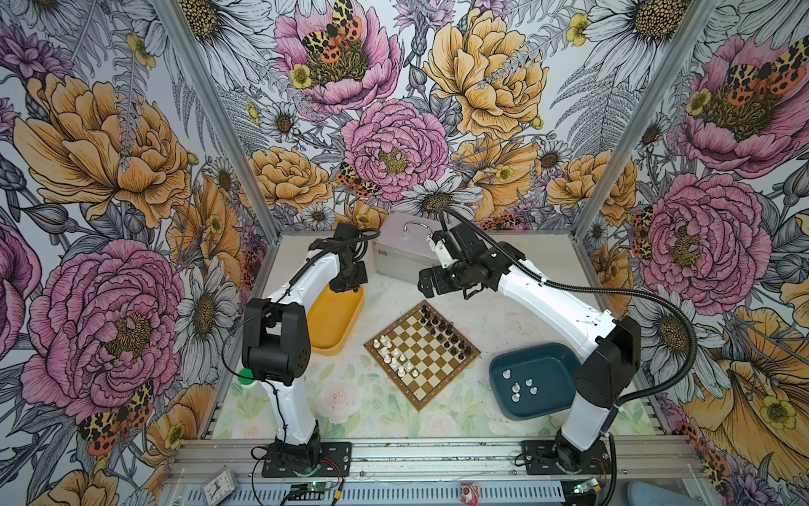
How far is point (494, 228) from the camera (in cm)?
129.4
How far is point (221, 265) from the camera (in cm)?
94.8
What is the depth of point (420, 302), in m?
1.040
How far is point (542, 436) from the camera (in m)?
0.790
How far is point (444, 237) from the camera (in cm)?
65.2
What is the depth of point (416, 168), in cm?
108.1
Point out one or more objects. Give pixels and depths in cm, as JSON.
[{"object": "wooden chess board", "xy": [416, 353], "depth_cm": 91.3}, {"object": "aluminium base rail", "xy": [483, 458], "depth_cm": 76.9}]
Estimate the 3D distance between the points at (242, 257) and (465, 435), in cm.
87.2
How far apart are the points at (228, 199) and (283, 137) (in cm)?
25.7
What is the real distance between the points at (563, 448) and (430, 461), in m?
0.303
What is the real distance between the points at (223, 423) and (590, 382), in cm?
84.5
